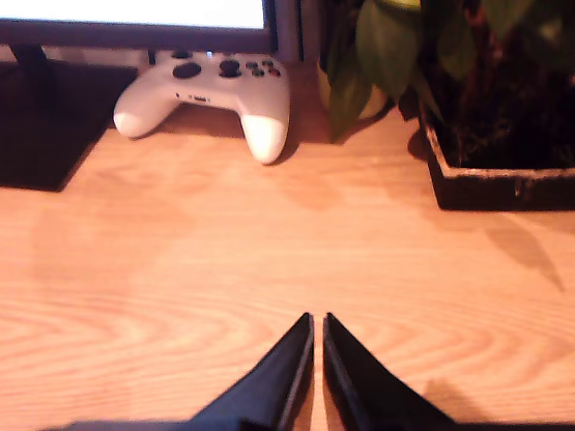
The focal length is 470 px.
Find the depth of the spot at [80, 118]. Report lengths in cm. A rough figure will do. The spot at [80, 118] sits about 45 cm away.
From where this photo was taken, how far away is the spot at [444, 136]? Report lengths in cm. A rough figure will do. 37 cm, roughly.
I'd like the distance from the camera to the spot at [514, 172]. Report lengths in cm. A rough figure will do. I'd say 31 cm.
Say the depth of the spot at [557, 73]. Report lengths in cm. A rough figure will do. It's roughly 35 cm from the lens.
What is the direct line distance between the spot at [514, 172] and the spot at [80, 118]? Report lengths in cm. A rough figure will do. approx 38 cm
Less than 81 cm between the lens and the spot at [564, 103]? yes
